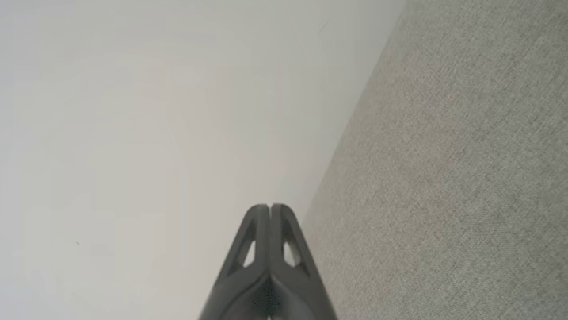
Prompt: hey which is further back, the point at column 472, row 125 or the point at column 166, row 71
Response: the point at column 166, row 71

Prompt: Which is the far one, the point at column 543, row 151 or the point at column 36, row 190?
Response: the point at column 36, row 190

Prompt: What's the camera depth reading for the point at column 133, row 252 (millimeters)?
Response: 798 mm

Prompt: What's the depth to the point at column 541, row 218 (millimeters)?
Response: 162 mm

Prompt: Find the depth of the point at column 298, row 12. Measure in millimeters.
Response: 559 mm

